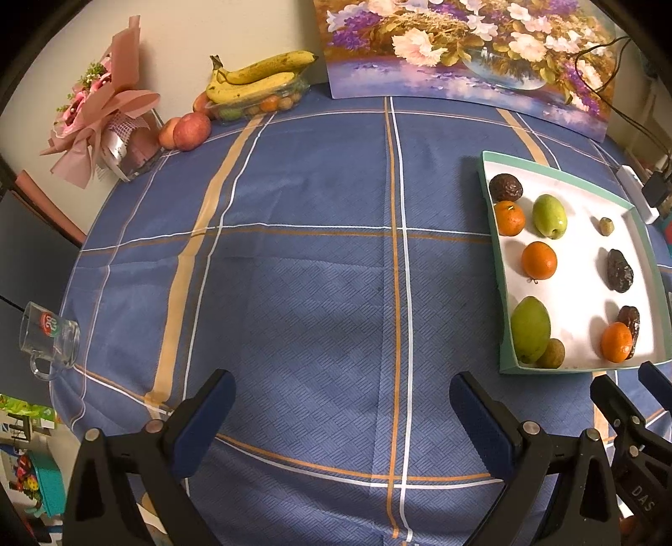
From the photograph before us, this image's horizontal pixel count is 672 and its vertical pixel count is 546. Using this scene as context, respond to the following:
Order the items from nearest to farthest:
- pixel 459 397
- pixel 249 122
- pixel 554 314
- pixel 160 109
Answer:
pixel 459 397, pixel 554 314, pixel 249 122, pixel 160 109

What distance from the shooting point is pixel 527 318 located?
0.497ft

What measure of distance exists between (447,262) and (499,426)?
0.170 metres

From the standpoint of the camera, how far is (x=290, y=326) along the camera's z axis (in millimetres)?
211

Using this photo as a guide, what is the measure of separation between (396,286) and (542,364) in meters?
0.143

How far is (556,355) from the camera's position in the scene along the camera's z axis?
0.482 ft

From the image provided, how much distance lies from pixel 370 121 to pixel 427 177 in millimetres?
138

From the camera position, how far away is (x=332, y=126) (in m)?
0.308

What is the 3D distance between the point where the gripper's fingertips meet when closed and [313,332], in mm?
79

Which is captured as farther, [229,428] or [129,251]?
[129,251]

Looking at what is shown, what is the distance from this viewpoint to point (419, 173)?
25.3 cm

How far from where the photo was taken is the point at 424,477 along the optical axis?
14.9cm

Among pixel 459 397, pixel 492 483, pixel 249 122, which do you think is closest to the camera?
pixel 459 397

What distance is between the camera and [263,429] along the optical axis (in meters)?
0.181

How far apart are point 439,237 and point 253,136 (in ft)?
1.056

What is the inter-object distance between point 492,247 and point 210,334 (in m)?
0.278

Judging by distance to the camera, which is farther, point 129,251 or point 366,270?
point 129,251

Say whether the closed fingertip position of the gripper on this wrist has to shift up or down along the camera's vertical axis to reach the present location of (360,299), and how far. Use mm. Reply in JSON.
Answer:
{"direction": "up", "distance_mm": 31}

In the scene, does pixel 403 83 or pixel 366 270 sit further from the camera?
pixel 403 83

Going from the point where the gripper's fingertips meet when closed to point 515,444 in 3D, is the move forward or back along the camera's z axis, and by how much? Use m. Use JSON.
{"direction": "back", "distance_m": 0.076}

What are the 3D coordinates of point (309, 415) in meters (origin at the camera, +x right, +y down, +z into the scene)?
(-0.023, 0.091, 0.181)

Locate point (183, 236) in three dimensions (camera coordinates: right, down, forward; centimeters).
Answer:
(-19.5, -7.4, 27.4)

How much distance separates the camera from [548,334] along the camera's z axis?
0.475 feet

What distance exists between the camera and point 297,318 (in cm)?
21.3

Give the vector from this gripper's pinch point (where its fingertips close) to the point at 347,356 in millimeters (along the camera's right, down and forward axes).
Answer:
(6, 13, 65)

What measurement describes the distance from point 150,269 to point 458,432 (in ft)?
1.218

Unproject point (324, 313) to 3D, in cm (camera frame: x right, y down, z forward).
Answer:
(-1.3, 1.5, 21.1)
